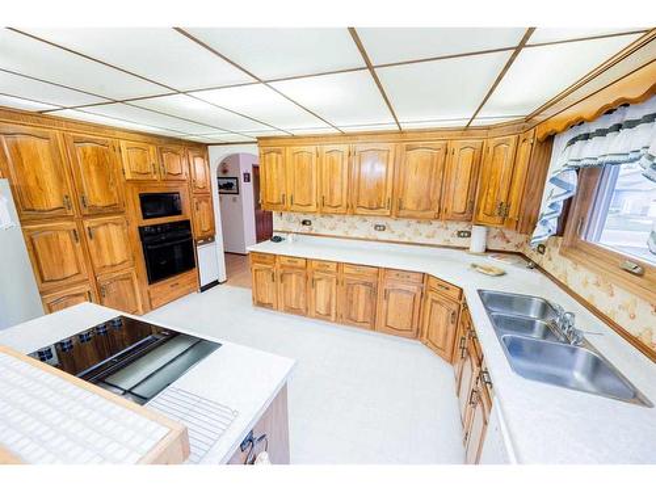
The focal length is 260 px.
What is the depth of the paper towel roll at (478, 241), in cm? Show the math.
Edges: (480, 225), (476, 254)
Actual span ≈ 29.9 cm
Span in the image = √((480 - 476)² + (254 - 225)²) = 29 px
Depth = focal length · actual span / span in the image = 260 · 29.9 / 29 = 268.1 cm
